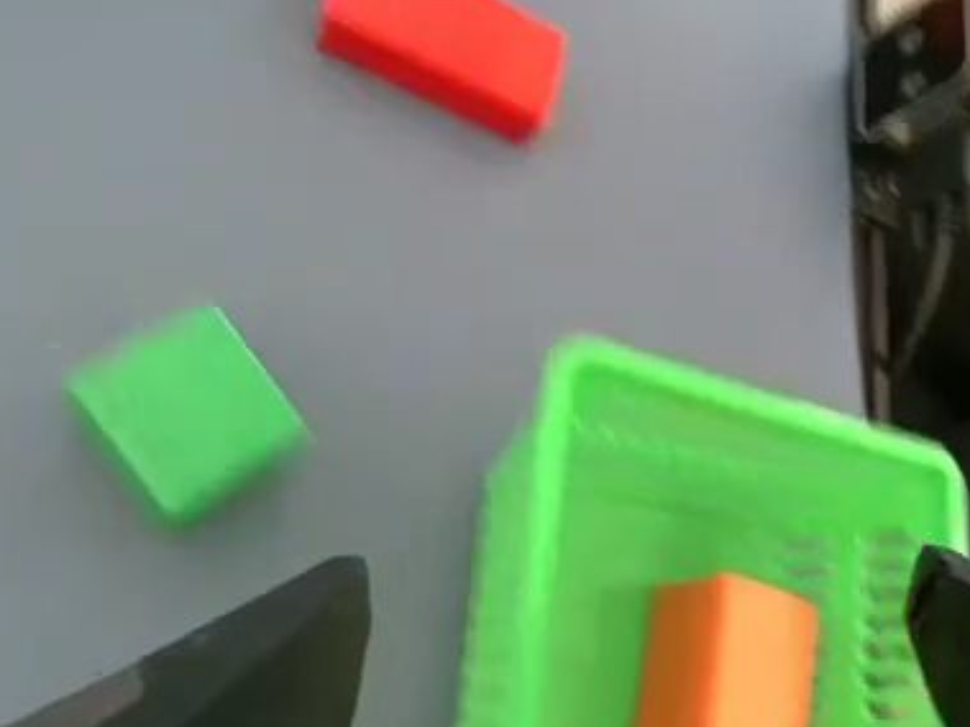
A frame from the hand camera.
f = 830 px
- Which direction, right or left, would the green cube at pixel column 188, row 408 need to go to end up on the other side of the salmon-orange block at pixel column 720, row 723 as seen by the camera?
= right
- Which side of the frame, left or right, would you cut away to lose the green cube at pixel column 188, row 408 while keeping the red bar?
= left
- To protect a centred gripper from the salmon-orange block at pixel column 720, row 723, on which side should a bumper pad go, right or left?
= right
- If you swept your eyes up from the bottom edge of the picture, which of the red bar or the salmon-orange block at pixel column 720, row 723 would you come to first?
= the salmon-orange block
- If you index the photo as a matrix with rows counted from the top, does the green cube at pixel column 188, row 408 sit in an earlier row than the red bar?
= no
- In OpenGL-style texture coordinates with v = 0 at the bottom of the image, which has the greater v, the green cube at pixel column 188, row 408 or the salmon-orange block at pixel column 720, row 723?
= the green cube
